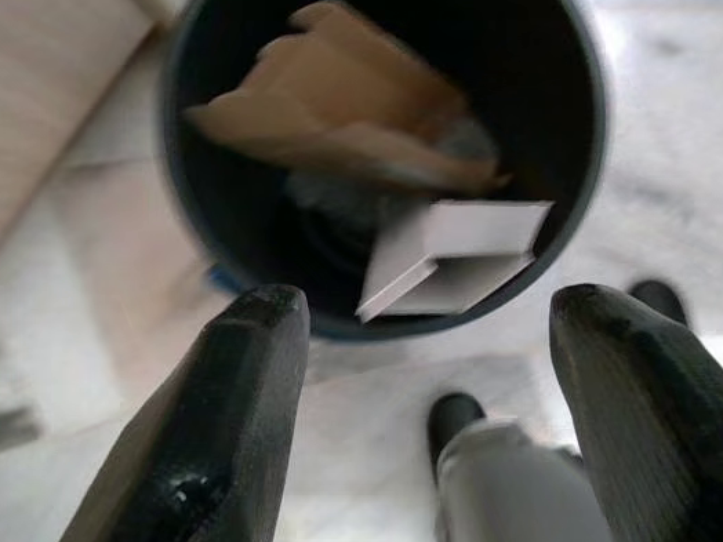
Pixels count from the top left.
**Can you tell me which is farther away, point [0, 87] or point [113, 410]?**
Point [113, 410]

**How distant is the white card @ [453, 253] from point [351, 473]?**
38.1 centimetres

**Report the point-to-point distance between point [91, 22] and point [113, 410].**
41.6 centimetres

**Check whether the distance from the camera to the white card @ [453, 253] exceeds 60 centimetres. (Y/N)**
N

**In this picture, how far from the camera is point [91, 22]?**
51.4 centimetres

**Looking at this photo, what's the depth of point [366, 145]?**
38.5 centimetres

